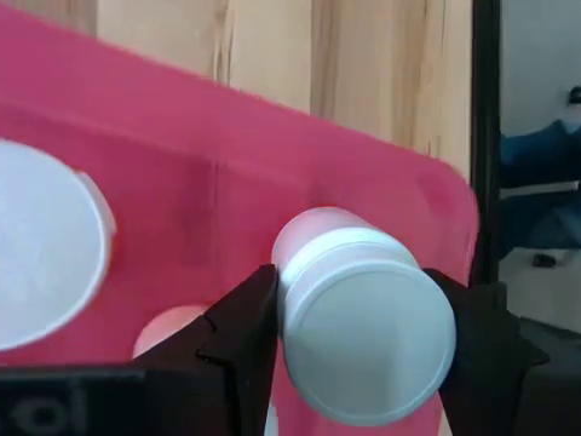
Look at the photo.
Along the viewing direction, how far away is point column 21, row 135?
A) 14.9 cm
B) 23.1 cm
A

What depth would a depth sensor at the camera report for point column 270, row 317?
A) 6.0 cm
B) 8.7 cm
B

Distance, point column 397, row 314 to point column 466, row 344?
1.6 cm

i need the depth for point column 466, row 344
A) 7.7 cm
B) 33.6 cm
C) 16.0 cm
A

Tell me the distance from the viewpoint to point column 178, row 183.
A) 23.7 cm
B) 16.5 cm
B

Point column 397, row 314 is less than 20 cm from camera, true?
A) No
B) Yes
B

